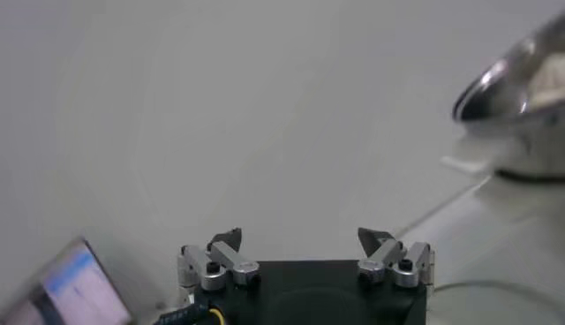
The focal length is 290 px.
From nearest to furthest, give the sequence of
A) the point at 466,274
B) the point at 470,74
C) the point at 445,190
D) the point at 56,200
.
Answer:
the point at 466,274, the point at 470,74, the point at 445,190, the point at 56,200

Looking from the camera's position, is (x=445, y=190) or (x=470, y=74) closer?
(x=470, y=74)

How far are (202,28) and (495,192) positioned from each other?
0.61m

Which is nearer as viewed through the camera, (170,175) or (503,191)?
(503,191)

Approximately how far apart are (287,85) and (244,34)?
142 millimetres

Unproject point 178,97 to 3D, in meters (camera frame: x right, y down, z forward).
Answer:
(-0.243, -0.154, 0.659)

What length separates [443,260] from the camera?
1.599 ft

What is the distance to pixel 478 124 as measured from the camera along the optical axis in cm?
27.4

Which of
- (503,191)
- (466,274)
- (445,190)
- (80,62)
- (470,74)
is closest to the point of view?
(503,191)

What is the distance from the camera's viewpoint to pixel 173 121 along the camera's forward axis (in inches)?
26.41

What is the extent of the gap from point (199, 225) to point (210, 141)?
208 mm

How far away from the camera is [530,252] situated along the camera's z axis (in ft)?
1.26

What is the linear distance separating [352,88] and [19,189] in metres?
0.87

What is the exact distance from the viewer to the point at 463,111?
0.35 metres

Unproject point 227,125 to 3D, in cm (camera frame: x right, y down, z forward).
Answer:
(-13.1, -8.9, 65.7)

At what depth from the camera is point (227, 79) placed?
0.64 m

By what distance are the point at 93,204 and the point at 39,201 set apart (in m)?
0.15

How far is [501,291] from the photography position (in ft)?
1.19

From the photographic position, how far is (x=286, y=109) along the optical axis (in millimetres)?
635

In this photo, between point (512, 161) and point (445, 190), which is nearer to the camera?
point (512, 161)

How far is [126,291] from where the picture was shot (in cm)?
75.9

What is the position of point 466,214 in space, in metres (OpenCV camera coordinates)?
(0.345, 0.093, 0.547)

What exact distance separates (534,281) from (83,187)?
0.90 meters
